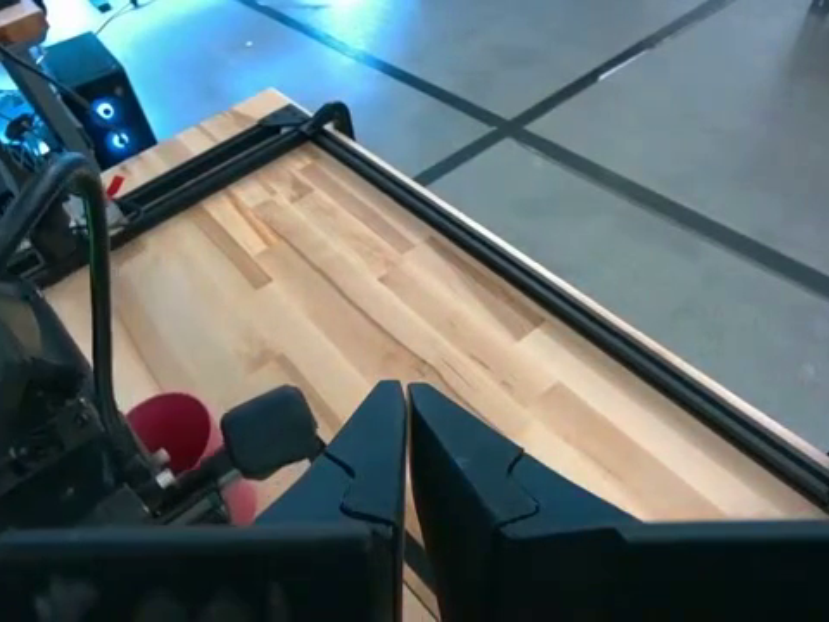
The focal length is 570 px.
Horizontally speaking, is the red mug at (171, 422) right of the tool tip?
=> No
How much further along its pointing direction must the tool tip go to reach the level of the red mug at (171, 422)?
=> 27.2 cm
